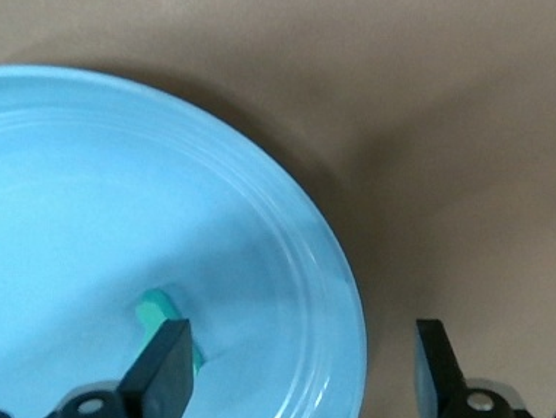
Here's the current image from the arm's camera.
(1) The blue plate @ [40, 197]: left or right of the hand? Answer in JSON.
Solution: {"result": "left"}
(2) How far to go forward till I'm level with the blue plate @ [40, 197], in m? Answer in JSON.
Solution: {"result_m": 0.025}
